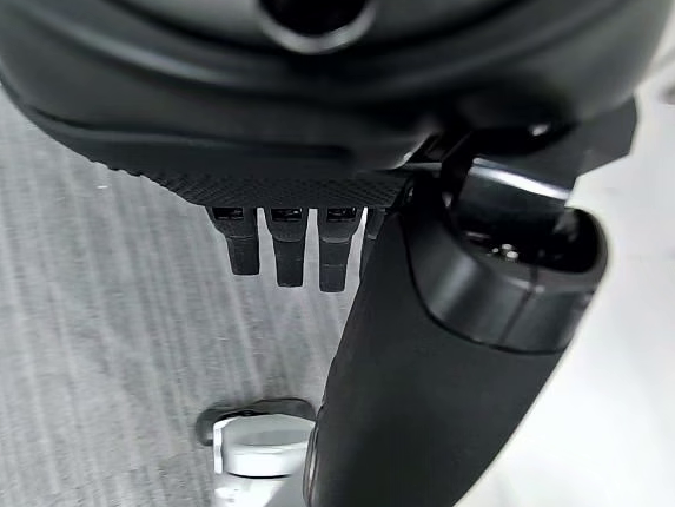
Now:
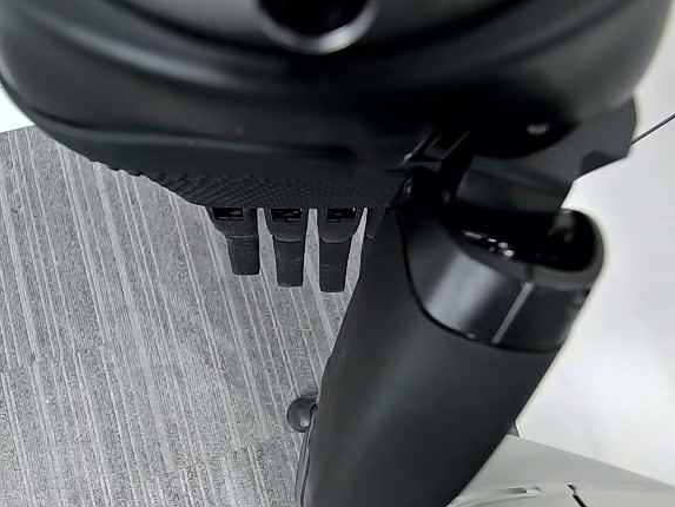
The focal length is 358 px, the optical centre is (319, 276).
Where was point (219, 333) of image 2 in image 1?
[121, 339]
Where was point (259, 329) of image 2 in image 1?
[168, 336]
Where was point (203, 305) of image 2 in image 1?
[102, 308]
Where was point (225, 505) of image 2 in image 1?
out of view
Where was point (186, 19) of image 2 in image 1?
on the gripper
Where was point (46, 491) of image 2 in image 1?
out of view
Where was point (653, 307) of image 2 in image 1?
hidden
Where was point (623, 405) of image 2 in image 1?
hidden
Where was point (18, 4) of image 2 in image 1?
on the gripper
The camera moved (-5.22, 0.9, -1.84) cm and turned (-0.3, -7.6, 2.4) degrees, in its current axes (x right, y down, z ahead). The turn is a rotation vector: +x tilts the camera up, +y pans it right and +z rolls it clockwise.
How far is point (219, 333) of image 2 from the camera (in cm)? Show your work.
In image 1: (121, 339)
Lens distortion: small
With the camera's turn undone = (121, 339) rotated by (0.3, 7.6, -2.4) degrees = (182, 340)
Shift in x = 182 − 219 = -37 px
Pixels from centre = 182 − 319 = -137 px
Depth = (focal length × move right − pixels from centre × move ahead) ÷ shift = (358 × (-5.22) − (-137) × (-1.84)) ÷ (-37) = (-1868.76 − 252.08) ÷ (-37) = -2120.84 ÷ (-37) = 57.3 cm
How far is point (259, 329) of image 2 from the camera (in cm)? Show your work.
In image 1: (168, 336)
Lens distortion: small
With the camera's turn undone = (168, 336) rotated by (0.3, 7.6, -2.4) degrees = (224, 336)
Shift in x = 224 − 259 = -35 px
Pixels from centre = 224 − 319 = -95 px
Depth = (focal length × move right − pixels from centre × move ahead) ÷ shift = (358 × (-5.22) − (-95) × (-1.84)) ÷ (-35) = (-1868.76 − 174.8) ÷ (-35) = -2043.56 ÷ (-35) = 58.4 cm
